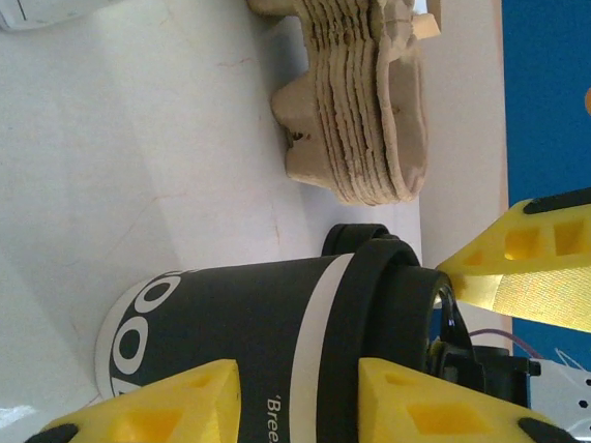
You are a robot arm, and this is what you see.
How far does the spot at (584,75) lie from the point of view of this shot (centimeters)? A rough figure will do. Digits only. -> 59
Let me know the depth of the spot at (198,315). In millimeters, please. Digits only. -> 127
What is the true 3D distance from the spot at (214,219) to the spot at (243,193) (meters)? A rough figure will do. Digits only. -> 0.03
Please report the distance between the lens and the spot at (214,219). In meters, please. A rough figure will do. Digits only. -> 0.22
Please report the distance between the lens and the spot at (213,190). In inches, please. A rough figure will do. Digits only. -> 8
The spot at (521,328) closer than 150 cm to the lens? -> yes
